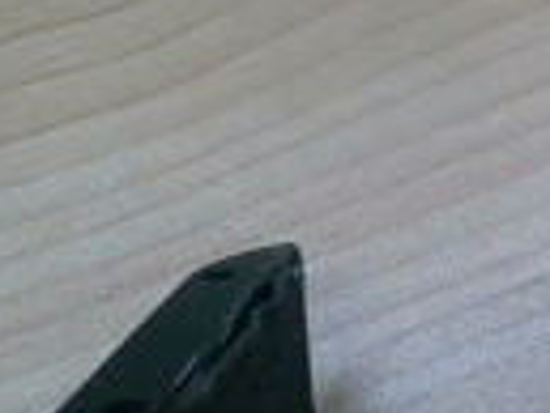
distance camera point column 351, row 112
13.2 cm
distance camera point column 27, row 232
13.3 cm
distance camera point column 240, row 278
8.9 cm
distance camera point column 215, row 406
7.5 cm
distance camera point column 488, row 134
12.5 cm
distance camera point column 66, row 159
13.8 cm
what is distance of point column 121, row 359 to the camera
7.7 cm
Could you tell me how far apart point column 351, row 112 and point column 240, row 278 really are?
5.0 cm
